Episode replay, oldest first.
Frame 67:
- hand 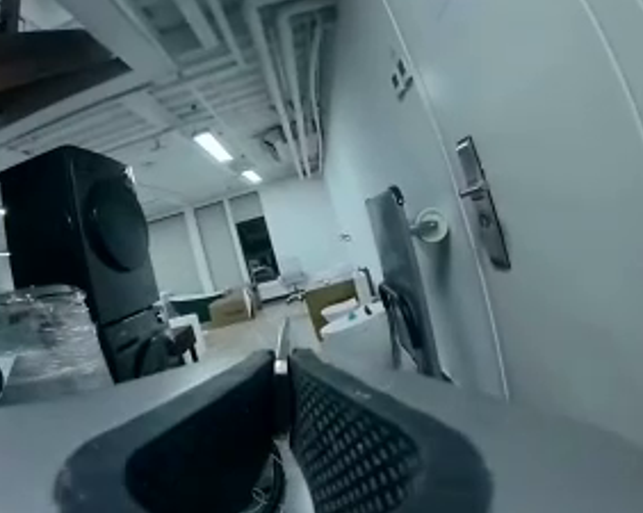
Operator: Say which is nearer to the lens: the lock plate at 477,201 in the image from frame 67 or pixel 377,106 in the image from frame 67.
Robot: the lock plate at 477,201 in the image from frame 67
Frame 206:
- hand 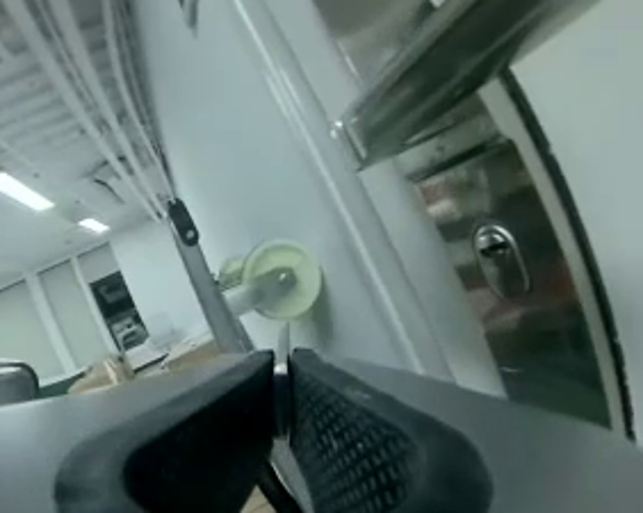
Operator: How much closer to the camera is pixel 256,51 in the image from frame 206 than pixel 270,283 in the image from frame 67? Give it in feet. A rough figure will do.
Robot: 16 feet
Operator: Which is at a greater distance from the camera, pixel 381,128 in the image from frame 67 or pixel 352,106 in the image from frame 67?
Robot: pixel 352,106 in the image from frame 67
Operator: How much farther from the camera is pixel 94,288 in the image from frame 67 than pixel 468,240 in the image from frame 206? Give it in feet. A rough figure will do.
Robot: 4 feet
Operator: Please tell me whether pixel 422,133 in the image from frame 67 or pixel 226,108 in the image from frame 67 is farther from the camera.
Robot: pixel 226,108 in the image from frame 67
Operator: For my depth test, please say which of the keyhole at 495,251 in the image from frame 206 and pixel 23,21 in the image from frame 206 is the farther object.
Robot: pixel 23,21 in the image from frame 206
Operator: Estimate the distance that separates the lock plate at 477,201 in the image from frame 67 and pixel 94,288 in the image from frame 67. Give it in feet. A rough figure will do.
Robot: 5 feet
